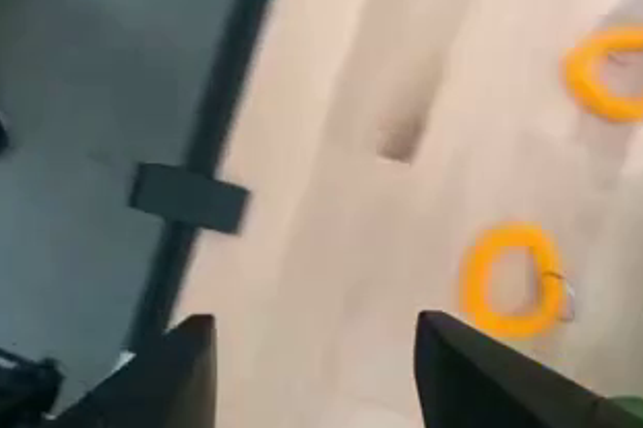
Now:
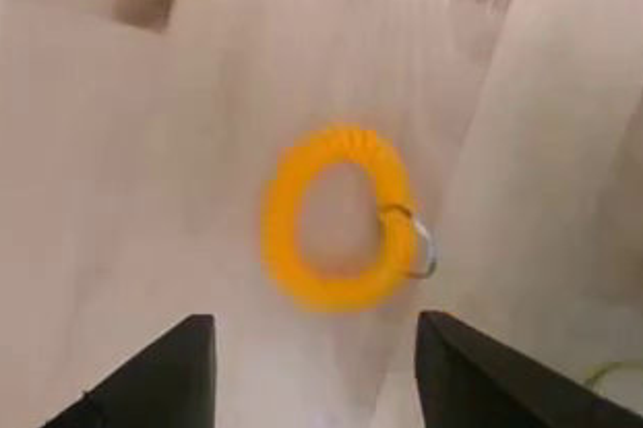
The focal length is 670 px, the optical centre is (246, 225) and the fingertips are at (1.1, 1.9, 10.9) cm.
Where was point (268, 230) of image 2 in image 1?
[467, 285]
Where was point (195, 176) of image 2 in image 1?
[423, 250]
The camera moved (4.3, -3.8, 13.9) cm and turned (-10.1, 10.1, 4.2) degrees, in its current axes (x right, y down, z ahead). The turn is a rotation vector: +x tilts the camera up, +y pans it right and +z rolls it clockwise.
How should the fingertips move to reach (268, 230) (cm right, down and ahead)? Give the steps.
Match in image 1: (467, 285)
Lens distortion: small
With the camera's turn undone = (467, 285) rotated by (10.1, -10.1, -4.2) degrees = (341, 155)
Shift in y = 155 - 230 = -75 px
Pixels from centre = 155 - 225 = -70 px
Depth = (focal length * move down - pixels from centre * move ahead) / shift = (670 * (-3.8) - (-70) * 13.9) / (-75) = (-2546 - (-973)) / (-75) = -1573 / (-75) = 21.0 cm
Right of the camera = (x - centre x) * depth / focal length = (268 - 246) * 21.0 / 670 = 0.7 cm
Down from the camera = (y - centre y) * depth / focal length = (230 - 225) * 21.0 / 670 = 0.2 cm
From the fingertips = (right, down, depth) - fingertips = (0.7, 0.2, 21.0) - (1.1, 1.9, 10.9) = (-0.4, -1.7, 10.1) cm
Between the fingers? no
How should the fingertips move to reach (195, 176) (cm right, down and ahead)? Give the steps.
Match in image 1: (423, 250)
Lens distortion: small
With the camera's turn undone = (423, 250) rotated by (10.1, -10.1, -4.2) degrees = (299, 124)
Shift in x = 299 - 195 = 104 px
Pixels from centre = 299 - 246 = 53 px
Depth = (focal length * move right - pixels from centre * move ahead) / shift = (670 * 4.3 - 53 * 13.9) / 104 = (2881 - 736.7) / 104 = 2144.3 / 104 = 20.6 cm
Right of the camera = (x - centre x) * depth / focal length = (195 - 246) * 20.6 / 670 = -1.6 cm
Down from the camera = (y - centre y) * depth / focal length = (176 - 225) * 20.6 / 670 = -1.5 cm
From the fingertips = (right, down, depth) - fingertips = (-1.6, -1.5, 20.6) - (1.1, 1.9, 10.9) = (-2.7, -3.4, 9.7) cm
Between the fingers? no
